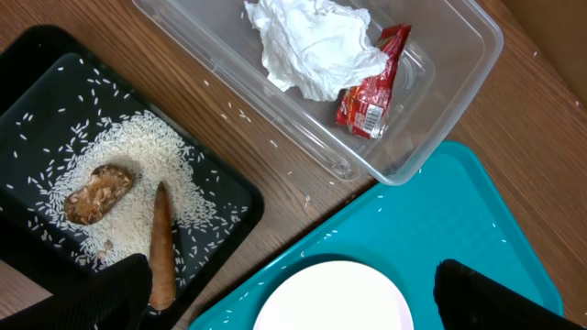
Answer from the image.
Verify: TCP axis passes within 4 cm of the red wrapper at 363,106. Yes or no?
no

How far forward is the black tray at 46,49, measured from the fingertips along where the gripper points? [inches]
approximately 9.3 in

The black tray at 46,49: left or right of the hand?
left

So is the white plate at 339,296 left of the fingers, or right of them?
right

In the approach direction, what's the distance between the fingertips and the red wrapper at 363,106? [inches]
approximately 10.2 in

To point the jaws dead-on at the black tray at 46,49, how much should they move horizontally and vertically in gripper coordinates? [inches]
left by 9.5 in, up by 1.9 in

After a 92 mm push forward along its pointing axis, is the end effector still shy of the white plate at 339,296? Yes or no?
yes

